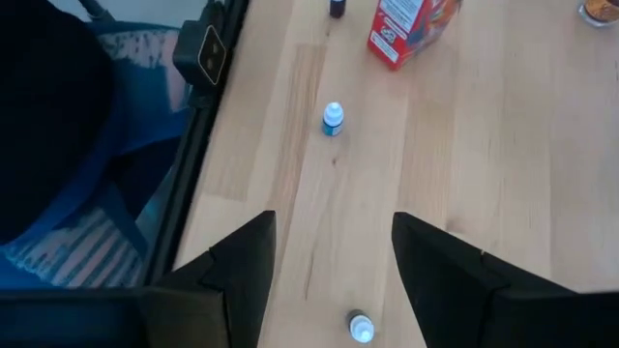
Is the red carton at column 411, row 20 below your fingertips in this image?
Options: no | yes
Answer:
no
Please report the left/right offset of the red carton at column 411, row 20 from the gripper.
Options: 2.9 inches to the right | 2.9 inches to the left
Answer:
2.9 inches to the right
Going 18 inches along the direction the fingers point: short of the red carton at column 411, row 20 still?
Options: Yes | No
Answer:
No
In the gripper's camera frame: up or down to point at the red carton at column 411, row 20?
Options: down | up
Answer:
up
